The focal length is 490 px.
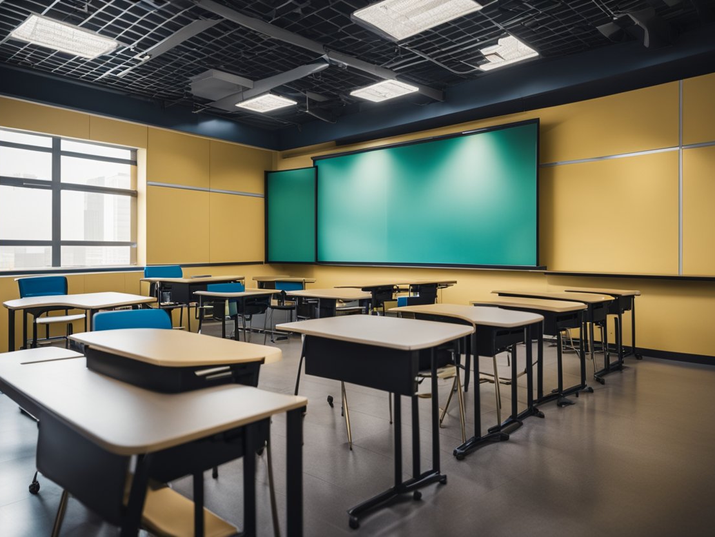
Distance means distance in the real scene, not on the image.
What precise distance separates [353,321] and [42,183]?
19.4ft

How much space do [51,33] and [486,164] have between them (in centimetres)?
535

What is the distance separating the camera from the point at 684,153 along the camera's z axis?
216 inches

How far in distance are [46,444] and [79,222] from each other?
6.35 metres

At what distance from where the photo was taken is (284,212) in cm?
954

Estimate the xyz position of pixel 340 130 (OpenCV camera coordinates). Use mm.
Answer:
(-296, -2461, 8695)

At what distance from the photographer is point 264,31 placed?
198 inches

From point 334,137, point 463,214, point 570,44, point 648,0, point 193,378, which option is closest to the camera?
point 193,378

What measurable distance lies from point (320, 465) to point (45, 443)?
1452 mm

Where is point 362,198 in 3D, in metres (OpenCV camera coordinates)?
(0.09, -1.21, 8.45)

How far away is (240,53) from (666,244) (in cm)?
554

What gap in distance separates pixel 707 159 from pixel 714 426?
10.9 feet

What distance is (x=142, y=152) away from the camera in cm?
785

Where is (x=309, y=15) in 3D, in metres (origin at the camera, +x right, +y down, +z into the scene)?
(-0.48, -2.57, 4.96)

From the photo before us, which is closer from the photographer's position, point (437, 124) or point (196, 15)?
point (196, 15)

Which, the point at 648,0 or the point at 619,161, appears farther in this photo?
the point at 619,161

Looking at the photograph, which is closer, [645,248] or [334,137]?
[645,248]

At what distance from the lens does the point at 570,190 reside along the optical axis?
6.42 metres

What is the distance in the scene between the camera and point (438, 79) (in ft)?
22.4

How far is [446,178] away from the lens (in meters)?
7.35

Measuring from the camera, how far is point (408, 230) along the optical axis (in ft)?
25.8

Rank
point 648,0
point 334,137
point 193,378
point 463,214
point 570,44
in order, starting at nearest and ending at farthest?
1. point 193,378
2. point 648,0
3. point 570,44
4. point 463,214
5. point 334,137

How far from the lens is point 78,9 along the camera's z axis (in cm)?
496
